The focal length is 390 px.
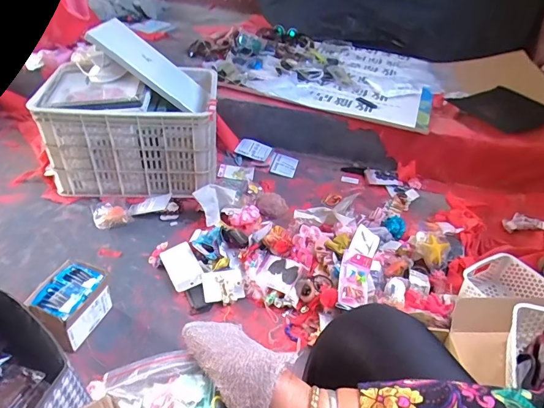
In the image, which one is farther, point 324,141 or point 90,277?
point 324,141

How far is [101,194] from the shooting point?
4.166ft

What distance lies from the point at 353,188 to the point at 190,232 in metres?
0.631

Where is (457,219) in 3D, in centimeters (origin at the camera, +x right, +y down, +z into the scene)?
(59.5, 5.0, 124.7)

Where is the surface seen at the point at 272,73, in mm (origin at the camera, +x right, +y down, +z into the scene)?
(1, -599, 1778)

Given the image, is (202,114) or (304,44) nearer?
(202,114)

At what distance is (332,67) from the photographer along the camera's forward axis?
186.9 cm

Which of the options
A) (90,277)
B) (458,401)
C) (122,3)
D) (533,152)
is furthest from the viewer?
(122,3)

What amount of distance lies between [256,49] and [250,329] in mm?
1447

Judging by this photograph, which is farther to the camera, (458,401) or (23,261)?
(23,261)

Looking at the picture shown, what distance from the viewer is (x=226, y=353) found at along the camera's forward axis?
0.341 meters

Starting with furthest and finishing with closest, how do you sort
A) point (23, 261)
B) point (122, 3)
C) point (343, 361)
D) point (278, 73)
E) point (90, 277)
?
point (122, 3)
point (278, 73)
point (23, 261)
point (90, 277)
point (343, 361)

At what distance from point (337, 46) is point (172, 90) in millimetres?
1316

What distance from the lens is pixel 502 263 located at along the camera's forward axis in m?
1.044

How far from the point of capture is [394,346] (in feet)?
1.360

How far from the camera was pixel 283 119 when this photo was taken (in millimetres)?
1544

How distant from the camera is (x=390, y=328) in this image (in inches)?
16.61

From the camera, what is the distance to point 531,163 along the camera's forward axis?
1369 millimetres

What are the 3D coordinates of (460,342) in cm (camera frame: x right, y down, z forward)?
(41.1, 30.3, 84.8)

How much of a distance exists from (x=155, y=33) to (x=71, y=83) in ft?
3.567

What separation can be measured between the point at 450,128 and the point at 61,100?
130.8 centimetres

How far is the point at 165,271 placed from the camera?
3.417 ft

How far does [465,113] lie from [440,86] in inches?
11.87
